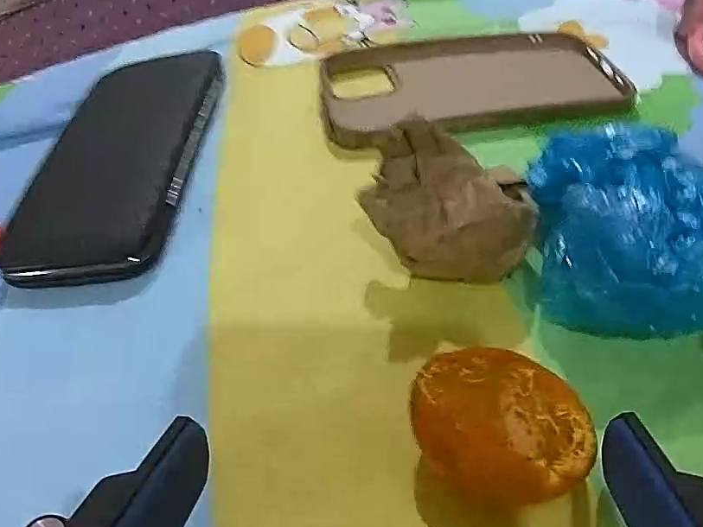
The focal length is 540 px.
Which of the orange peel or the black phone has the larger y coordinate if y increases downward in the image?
The orange peel
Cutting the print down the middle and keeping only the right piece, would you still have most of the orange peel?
Yes
